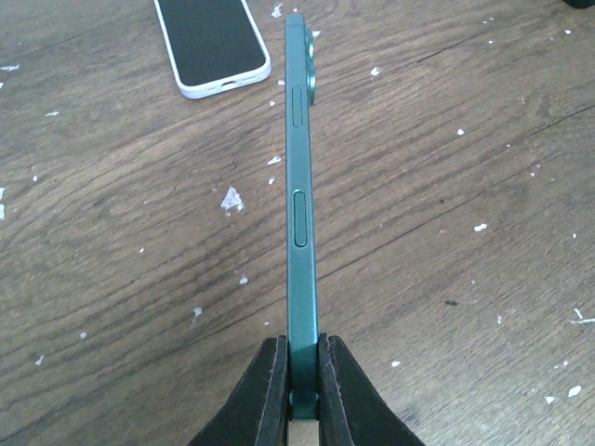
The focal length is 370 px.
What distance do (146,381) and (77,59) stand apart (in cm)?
27.3

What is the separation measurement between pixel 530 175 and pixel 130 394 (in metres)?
0.29

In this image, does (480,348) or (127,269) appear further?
(127,269)

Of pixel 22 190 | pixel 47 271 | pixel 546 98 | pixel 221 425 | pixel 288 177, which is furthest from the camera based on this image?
pixel 546 98

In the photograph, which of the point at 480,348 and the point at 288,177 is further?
the point at 480,348

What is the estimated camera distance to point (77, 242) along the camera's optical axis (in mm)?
240

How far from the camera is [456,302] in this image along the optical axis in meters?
0.22

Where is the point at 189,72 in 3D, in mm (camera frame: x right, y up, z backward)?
(-88, 121, -284)

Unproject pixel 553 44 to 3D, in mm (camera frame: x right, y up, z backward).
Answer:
(217, 156, -309)

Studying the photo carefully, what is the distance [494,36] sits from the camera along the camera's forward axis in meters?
0.31

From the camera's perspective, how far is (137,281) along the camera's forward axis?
0.751 ft

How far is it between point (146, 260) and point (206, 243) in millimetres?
40

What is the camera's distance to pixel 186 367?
0.682ft

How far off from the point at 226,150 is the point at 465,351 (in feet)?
0.68

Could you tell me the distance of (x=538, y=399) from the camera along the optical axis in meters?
0.20

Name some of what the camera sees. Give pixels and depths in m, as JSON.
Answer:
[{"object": "teal-green phone", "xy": [300, 187], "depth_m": 0.104}]

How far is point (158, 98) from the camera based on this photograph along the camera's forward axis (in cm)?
29.0

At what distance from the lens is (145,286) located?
22.7 cm
